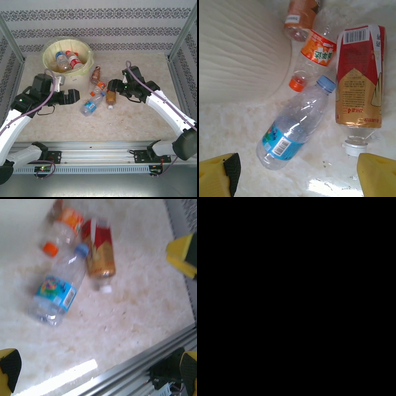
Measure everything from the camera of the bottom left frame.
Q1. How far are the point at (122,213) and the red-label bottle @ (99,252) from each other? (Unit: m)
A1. approximately 0.249 m

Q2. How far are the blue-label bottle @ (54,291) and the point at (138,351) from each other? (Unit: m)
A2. approximately 0.320 m

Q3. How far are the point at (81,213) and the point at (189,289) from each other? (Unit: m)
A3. approximately 0.600 m

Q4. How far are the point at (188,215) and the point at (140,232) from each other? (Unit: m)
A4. approximately 0.311 m

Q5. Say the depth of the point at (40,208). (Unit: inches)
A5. approximately 7.3 in

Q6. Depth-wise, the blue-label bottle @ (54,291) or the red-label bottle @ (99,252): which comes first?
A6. the blue-label bottle

